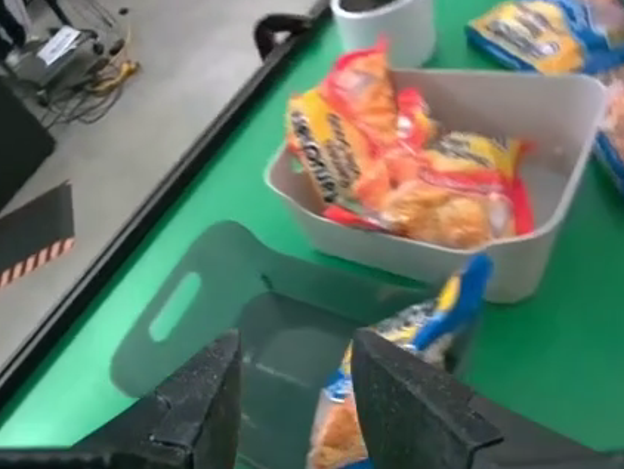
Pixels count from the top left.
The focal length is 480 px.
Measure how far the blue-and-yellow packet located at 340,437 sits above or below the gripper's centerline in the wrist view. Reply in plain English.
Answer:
Should be 0.118 m down.
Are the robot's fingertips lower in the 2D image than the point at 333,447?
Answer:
No.
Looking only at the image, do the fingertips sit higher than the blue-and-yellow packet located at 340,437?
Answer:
Yes.
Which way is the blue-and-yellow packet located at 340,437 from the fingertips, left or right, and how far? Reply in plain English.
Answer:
Roughly 0.036 m right for the blue-and-yellow packet located at 340,437.
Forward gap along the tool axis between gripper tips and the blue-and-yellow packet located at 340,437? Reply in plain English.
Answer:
Looks like 0.113 m.
